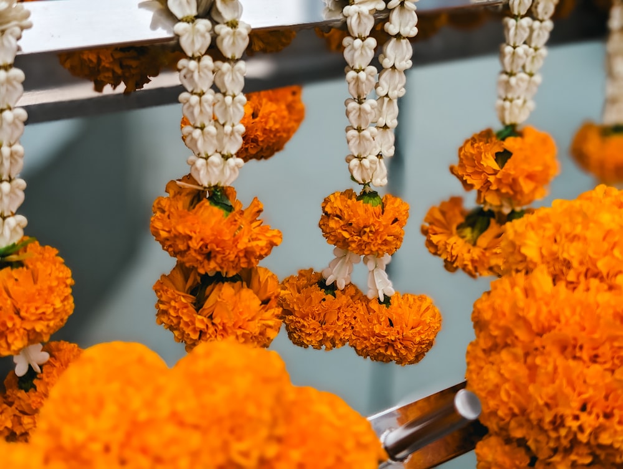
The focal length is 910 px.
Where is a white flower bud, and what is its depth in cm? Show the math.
Location: (194, 37)
Edges: (189, 23), (200, 55)
Size in pixels = √((200 − 189)² + (55 − 23)²) = 34 px
Physical size ≈ 1.5 cm
Distance = focal length × physical size / size in pixels = 910 × 1.5 / 34 = 40.1 cm
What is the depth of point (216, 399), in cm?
32.8
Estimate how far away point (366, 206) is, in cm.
45.4
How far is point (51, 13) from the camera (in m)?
0.40
